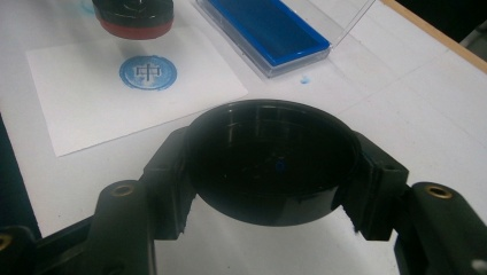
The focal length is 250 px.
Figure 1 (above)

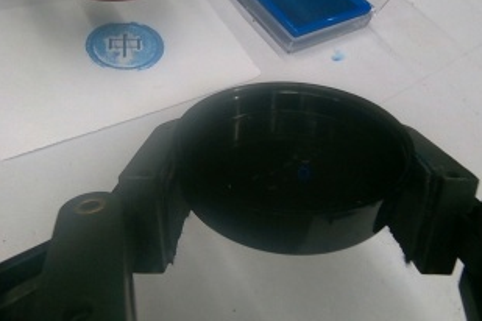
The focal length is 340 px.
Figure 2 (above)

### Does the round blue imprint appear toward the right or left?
Left.

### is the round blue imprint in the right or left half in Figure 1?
Left.

